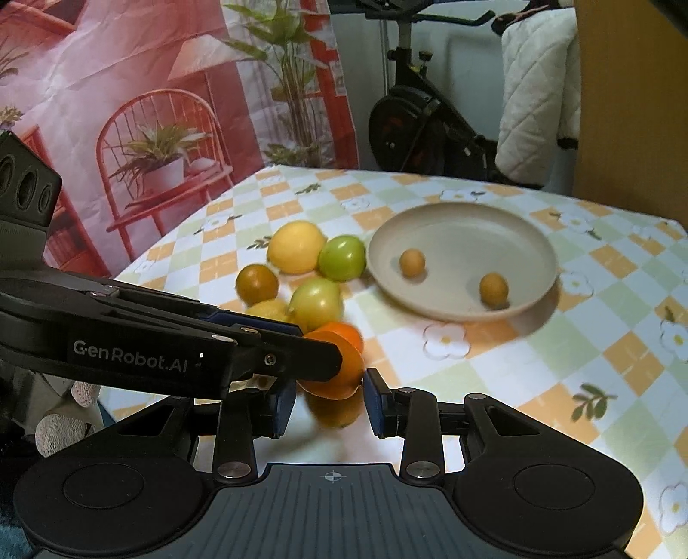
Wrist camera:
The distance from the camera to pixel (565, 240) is 0.31 m.
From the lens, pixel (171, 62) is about 0.68 m away.
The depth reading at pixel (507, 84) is 0.61 m.
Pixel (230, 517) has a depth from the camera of 0.04 m.
